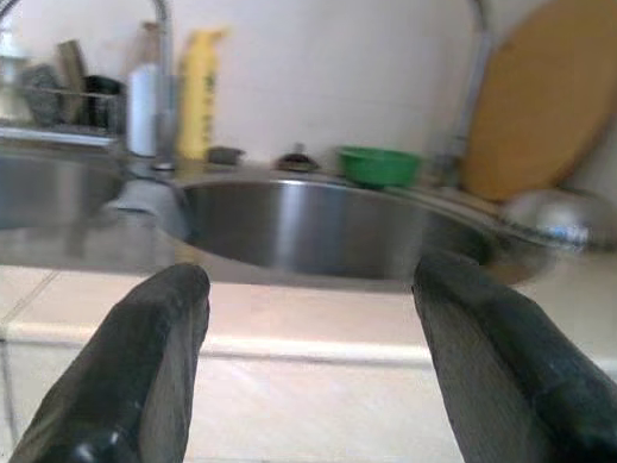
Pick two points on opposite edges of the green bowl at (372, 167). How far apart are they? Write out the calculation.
Actual size ≈ 11.4 cm
Edges: (341, 163), (416, 173)
Size in the image = √((416 − 341)² + (173 − 163)²) = 76 px
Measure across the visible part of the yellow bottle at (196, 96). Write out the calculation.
Actual size ≈ 18.8 cm
Edges: (188, 157), (206, 30)
Size in the image = √((206 − 188)² + (157 − 30)²) = 128 px
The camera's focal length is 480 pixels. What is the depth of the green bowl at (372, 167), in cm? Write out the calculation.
Depth = focal length × actual size ÷ size in the image = 480 × 11.4 ÷ 76 = 72.0 cm
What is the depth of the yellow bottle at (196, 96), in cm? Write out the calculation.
Depth = focal length × actual size ÷ size in the image = 480 × 18.8 ÷ 128 = 70.5 cm
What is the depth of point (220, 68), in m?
0.748
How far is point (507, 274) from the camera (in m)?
0.386
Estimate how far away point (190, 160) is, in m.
0.737
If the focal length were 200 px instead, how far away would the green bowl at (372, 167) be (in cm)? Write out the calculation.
Depth = focal length × actual size ÷ size in the image = 200 × 11.4 ÷ 76 = 30.0 cm
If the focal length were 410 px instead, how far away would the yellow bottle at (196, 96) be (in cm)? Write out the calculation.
Depth = focal length × actual size ÷ size in the image = 410 × 18.8 ÷ 128 = 60.2 cm
